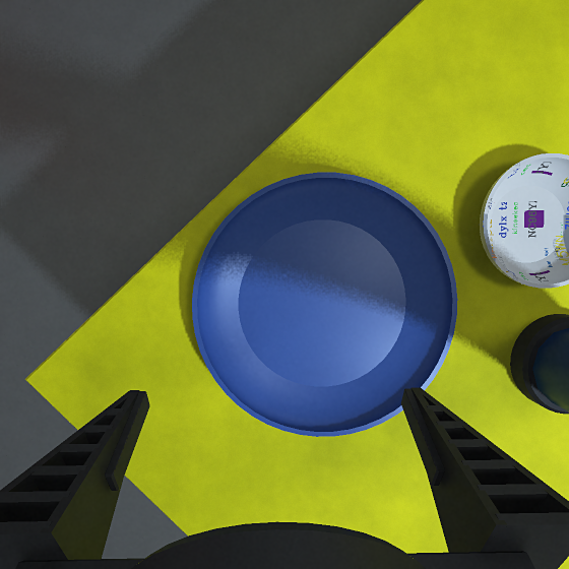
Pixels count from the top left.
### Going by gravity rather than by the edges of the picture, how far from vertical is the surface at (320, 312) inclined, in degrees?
90°

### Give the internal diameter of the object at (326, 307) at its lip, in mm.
218 mm

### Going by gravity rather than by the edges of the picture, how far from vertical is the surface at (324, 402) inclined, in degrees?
68°

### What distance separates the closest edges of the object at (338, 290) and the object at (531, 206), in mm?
32 mm

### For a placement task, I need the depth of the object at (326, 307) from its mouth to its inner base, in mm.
23 mm

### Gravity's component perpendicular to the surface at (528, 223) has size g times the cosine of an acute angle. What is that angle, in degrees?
0°

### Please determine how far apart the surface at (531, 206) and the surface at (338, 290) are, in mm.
192 mm

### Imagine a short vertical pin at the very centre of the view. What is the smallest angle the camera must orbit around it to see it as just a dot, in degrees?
4°

